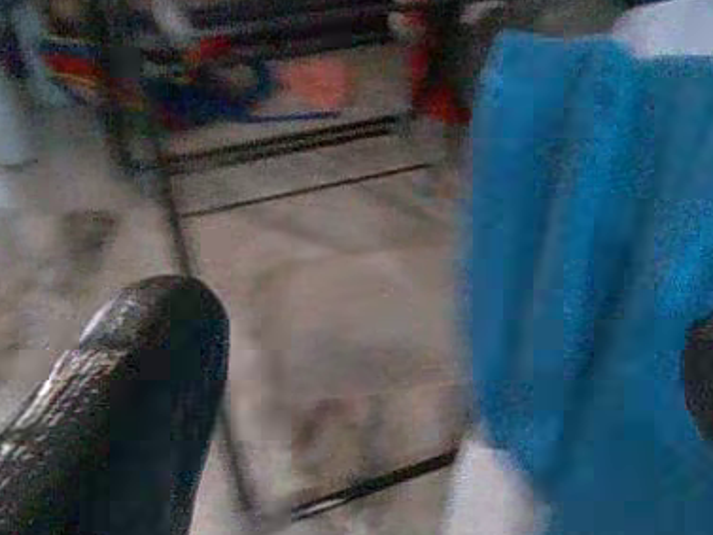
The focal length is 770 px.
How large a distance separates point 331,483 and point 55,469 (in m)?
0.889

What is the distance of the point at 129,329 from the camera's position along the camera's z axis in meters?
0.083

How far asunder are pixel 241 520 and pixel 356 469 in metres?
0.147

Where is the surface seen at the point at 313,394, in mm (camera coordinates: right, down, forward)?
(-56, 168, 1019)

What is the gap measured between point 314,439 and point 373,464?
0.083m

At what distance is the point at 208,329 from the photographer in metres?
0.097

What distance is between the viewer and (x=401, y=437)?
3.154 feet

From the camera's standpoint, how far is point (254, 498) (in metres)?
0.908

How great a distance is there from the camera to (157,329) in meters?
0.085

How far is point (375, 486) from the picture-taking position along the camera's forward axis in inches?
34.87

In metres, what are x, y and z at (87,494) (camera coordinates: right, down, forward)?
(-0.022, 0.019, 0.064)

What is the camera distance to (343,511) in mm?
892

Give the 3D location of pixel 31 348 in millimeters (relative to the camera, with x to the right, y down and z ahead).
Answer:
(-447, 113, 1094)

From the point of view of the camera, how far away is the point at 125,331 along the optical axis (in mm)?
83

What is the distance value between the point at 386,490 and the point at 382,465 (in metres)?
0.034

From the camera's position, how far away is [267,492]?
91.1 centimetres
